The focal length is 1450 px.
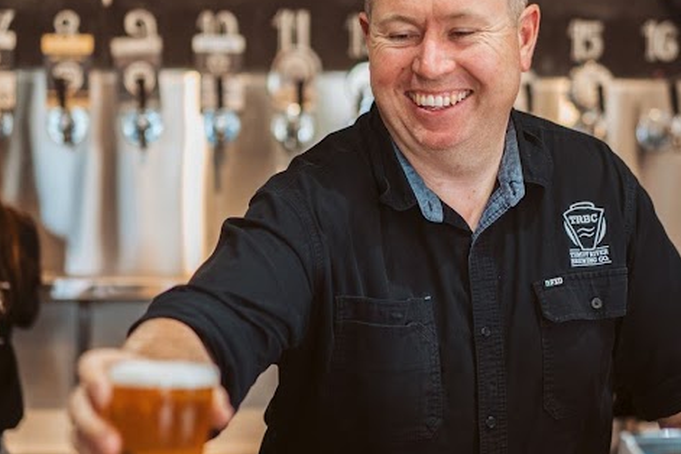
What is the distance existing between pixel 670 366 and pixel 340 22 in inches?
64.3

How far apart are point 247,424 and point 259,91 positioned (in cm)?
85

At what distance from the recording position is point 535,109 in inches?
142

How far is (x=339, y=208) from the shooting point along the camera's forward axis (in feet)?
6.81

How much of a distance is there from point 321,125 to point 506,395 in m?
1.63

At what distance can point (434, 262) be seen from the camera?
2.08 metres

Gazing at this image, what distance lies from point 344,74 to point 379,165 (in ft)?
4.81

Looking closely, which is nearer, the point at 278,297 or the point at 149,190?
the point at 278,297

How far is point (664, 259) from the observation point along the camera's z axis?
2211mm

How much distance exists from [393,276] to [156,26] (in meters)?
1.65

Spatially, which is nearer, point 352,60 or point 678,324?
point 678,324

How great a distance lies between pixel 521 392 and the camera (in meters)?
2.08

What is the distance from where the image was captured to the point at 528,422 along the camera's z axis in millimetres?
2089

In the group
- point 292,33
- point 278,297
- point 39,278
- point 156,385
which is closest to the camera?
point 156,385

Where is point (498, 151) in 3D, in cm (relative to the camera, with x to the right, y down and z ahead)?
(23, -11, 215)

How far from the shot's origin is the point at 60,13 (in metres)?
3.53

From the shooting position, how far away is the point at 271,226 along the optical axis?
198 centimetres

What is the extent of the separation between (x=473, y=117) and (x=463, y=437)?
46cm

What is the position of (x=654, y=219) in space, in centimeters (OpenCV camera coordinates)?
(49, -1, 224)

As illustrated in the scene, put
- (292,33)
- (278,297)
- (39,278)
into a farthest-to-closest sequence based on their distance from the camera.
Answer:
1. (292,33)
2. (39,278)
3. (278,297)

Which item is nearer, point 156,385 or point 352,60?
point 156,385

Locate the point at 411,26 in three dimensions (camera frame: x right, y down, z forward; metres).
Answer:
(0.10, -0.28, 2.01)

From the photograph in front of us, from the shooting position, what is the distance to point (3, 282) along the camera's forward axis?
2.89m
